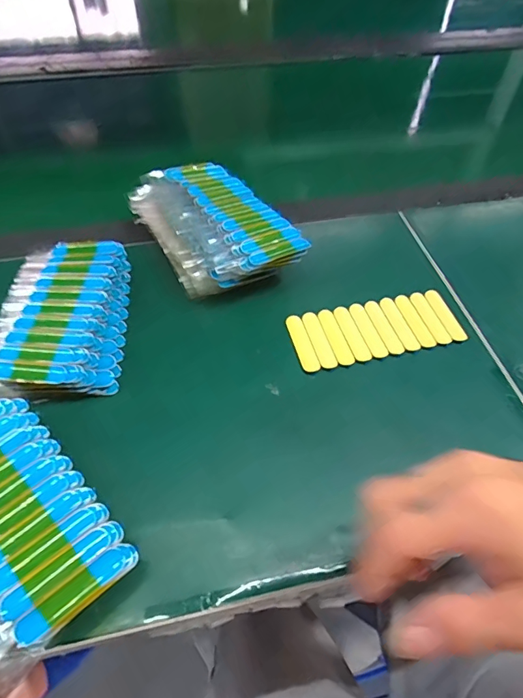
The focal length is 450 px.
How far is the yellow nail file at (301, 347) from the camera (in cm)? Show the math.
Edge pixels: (290, 315), (314, 373)
Actual size ~ 5.4 cm
Size in the image = sqrt((314 - 290)**2 + (373 - 315)**2) = 63 px
Distance from the camera = focal length * actual size / size in the image = 450 * 5.4 / 63 = 38.6 cm
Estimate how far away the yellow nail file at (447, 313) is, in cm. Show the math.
Edge pixels: (428, 290), (462, 341)
Actual size ~ 5.7 cm
Size in the image = sqrt((462 - 428)**2 + (341 - 290)**2) = 61 px
Distance from the camera = focal length * actual size / size in the image = 450 * 5.7 / 61 = 42.0 cm
